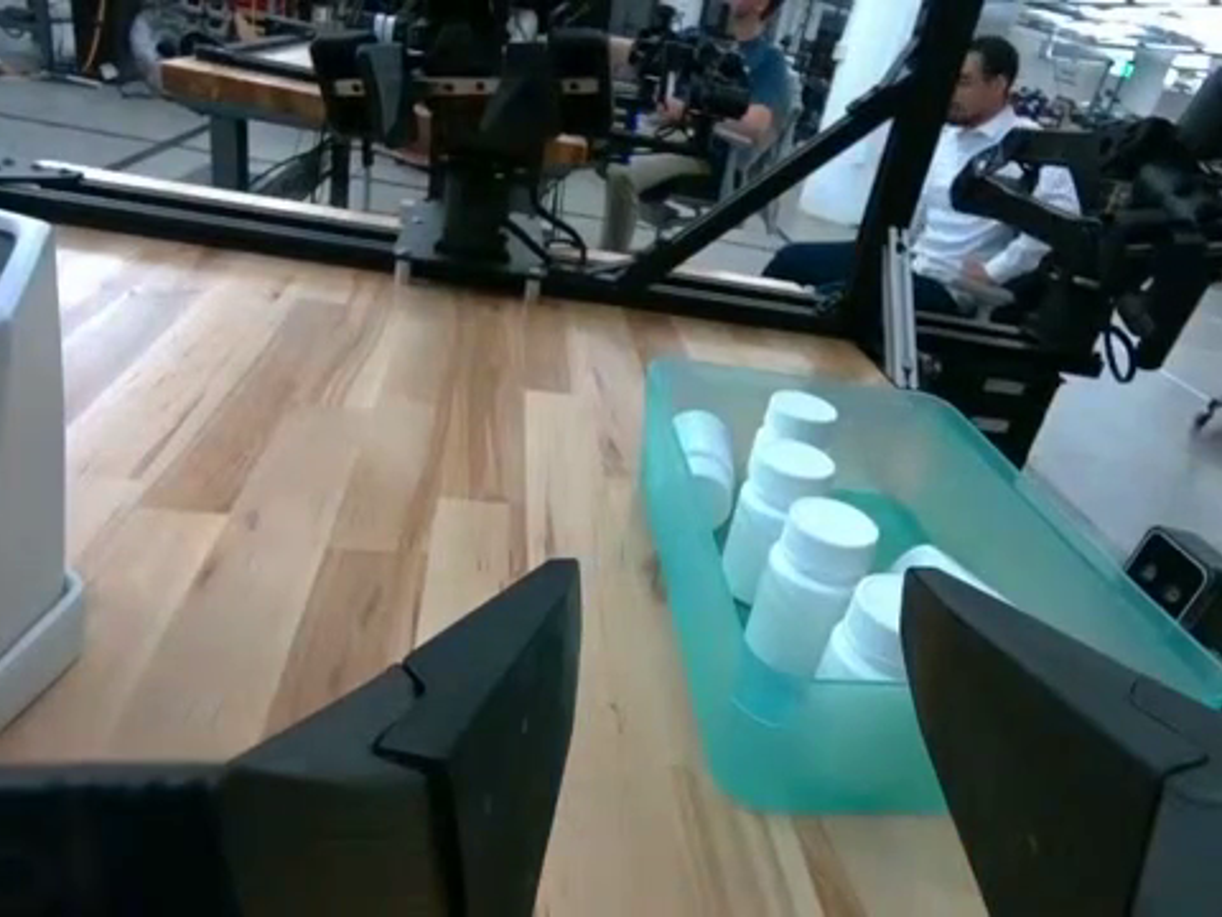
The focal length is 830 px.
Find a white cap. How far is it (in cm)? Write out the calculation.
Location: (828, 543)
Edges: (787, 526), (872, 554)
Span in the image = sqrt((872 - 787)^2 + (554 - 526)^2) = 89 px
Physical span ≈ 3.4 cm
Distance from the camera = focal length * physical span / span in the image = 830 * 3.4 / 89 = 31.7 cm
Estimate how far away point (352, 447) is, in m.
0.439
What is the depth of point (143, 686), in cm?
27.5
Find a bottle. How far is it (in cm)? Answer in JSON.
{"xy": [793, 472], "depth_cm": 35.8}
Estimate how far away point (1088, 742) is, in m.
0.067
